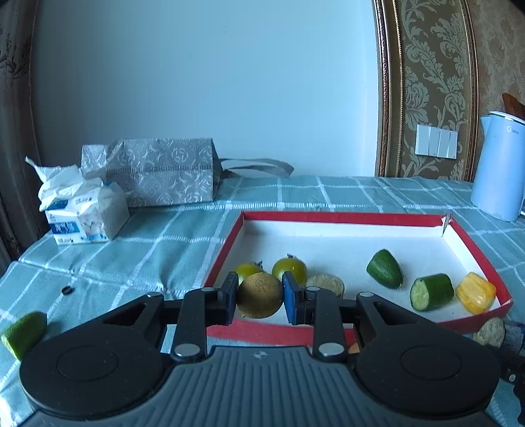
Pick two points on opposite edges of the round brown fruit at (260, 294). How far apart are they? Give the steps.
Physical span ≈ 2.5 cm
Edge pixels: (260, 272), (260, 318)
Span in the image = 318 − 272 = 46 px
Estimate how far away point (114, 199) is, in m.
0.349
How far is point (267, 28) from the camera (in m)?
0.536
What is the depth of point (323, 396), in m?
0.044
